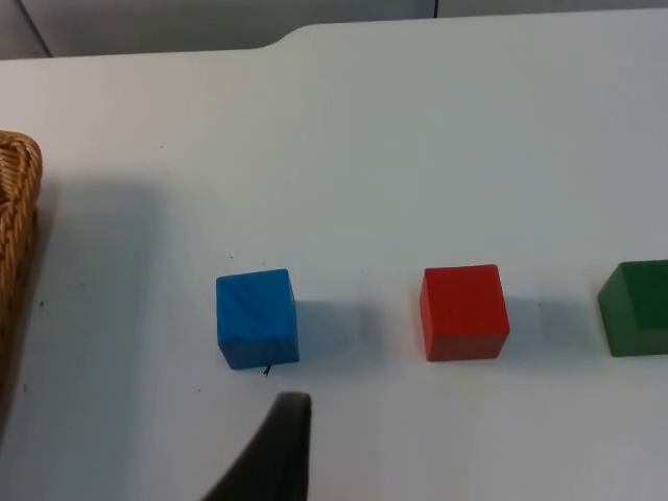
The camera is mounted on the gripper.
Query: If you measured straight from the blue cube at (257,319) to the spot at pixel (31,363) with a ruler, what would you get? Round it. Write numbers in words.
Result: seventeen centimetres
Query: how far is it the green cube at (637,308) to the red cube at (464,310)
Round it. Write numbers in words.
Result: ten centimetres
Query: Quick one: the red cube at (464,310) or the spot at pixel (563,244), which is farther out from the camera?
Result: the spot at pixel (563,244)
Query: how far away is the blue cube at (257,319) from the camera in this shot
Round it. Write numbers in words.
Result: forty centimetres
Query: Which has the larger depth value, the green cube at (637,308) or the spot at pixel (531,157)?
Result: the spot at pixel (531,157)
Query: How much distance separates the camera from the spot at pixel (607,183)? Round it. Write numbers in words.
Result: fifty centimetres
Query: Between the spot at pixel (31,363) and the spot at pixel (267,90), what's closest to the camera?
Result: the spot at pixel (31,363)
Query: How far away does the spot at pixel (42,373) sit from the point where this was shot? Round it. Write numbers in words.
Result: forty-four centimetres
